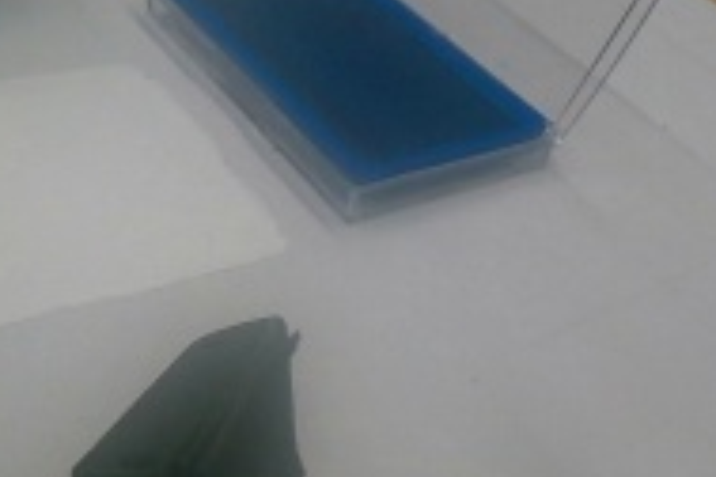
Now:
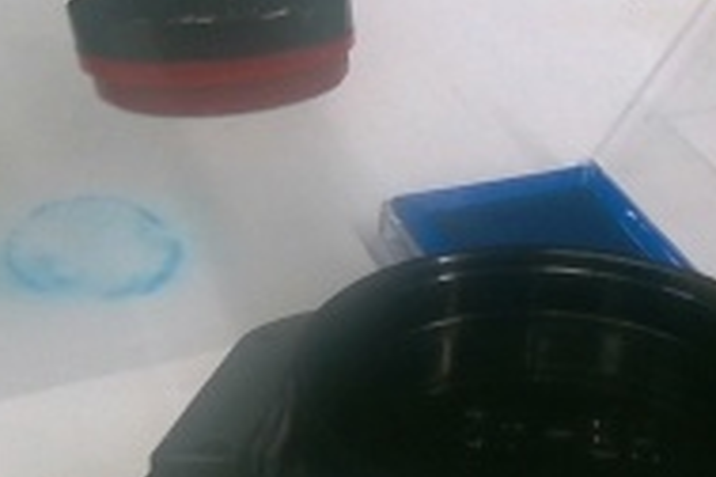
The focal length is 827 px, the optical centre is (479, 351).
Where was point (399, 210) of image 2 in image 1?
out of view
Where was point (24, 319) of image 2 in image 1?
out of view
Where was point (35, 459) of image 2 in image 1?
out of view
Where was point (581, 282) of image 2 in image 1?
moved
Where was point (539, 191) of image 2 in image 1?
out of view
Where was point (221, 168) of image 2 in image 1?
out of view
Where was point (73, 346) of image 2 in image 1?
out of view
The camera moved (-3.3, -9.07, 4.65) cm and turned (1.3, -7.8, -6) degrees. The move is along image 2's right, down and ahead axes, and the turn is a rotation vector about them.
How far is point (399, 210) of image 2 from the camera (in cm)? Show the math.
Match in image 1: out of view, so can't triangulate
Estimated depth: about 26.3 cm
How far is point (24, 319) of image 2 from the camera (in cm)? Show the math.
Match in image 1: out of view, so can't triangulate
Estimated depth: about 22.1 cm
